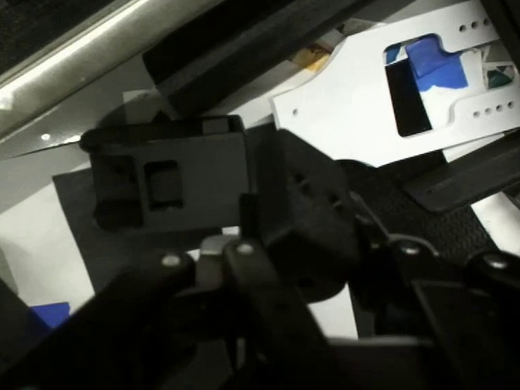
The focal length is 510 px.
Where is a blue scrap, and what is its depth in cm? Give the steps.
Position in the image: (437, 69)
Opposite edges: (428, 37), (442, 87)
Apparent span = sqrt((442 - 428)**2 + (87 - 37)**2) = 52 px
True span ~ 2.7 cm
Depth = focal length * true span / apparent span = 510 * 2.7 / 52 = 26.5 cm
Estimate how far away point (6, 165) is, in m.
0.28
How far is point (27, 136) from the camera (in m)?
0.28
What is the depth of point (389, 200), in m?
0.28
